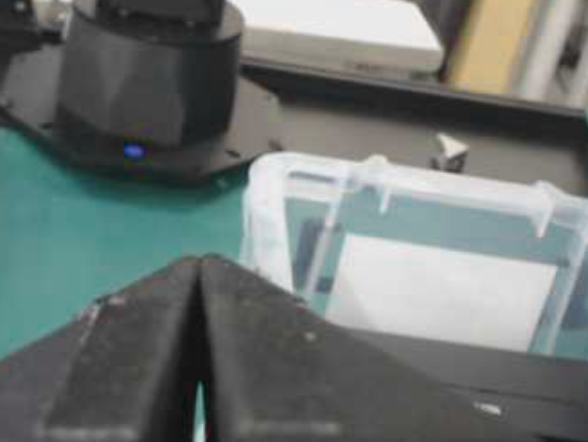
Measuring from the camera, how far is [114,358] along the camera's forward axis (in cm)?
11.0

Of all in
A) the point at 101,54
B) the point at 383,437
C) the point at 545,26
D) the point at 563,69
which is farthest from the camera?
the point at 563,69

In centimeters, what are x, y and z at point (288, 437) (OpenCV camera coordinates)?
(0.0, 1.7, 9.1)

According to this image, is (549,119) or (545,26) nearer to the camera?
(549,119)

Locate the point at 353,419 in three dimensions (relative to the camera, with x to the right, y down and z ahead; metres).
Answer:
(0.005, 0.016, 0.095)

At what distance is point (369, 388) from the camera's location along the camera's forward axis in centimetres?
10.2

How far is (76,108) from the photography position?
0.75m

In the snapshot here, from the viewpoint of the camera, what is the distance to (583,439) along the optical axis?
1.447 feet

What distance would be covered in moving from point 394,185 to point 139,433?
394 mm

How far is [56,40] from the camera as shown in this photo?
0.87 m

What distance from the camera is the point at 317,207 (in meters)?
0.49

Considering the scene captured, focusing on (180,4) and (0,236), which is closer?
(0,236)

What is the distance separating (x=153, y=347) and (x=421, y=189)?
37.8 centimetres

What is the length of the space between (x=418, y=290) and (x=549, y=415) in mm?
87

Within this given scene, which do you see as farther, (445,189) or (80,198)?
(80,198)

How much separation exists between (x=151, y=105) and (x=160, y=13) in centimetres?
6.0

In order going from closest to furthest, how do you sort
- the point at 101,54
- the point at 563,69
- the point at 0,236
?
the point at 0,236
the point at 101,54
the point at 563,69

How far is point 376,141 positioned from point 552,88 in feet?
6.60

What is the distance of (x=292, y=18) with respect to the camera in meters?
1.15

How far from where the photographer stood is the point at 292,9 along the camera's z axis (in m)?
1.17

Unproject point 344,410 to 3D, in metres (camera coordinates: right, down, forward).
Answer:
(0.004, 0.016, 0.097)

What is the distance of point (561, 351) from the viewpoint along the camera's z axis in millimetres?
528

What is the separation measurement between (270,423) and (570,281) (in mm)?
430
